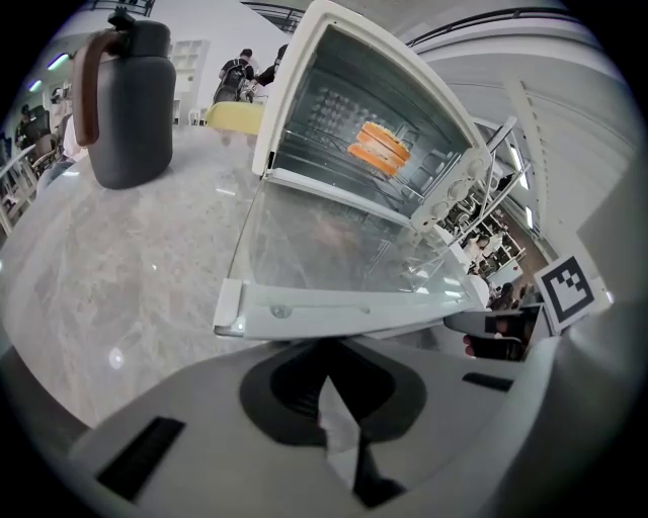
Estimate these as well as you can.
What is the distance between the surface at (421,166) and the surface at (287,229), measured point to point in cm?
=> 35
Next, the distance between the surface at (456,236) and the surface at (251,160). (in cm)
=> 185
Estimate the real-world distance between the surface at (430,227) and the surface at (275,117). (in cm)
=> 40
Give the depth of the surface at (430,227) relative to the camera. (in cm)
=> 34
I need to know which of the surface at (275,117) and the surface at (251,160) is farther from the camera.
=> surface at (251,160)
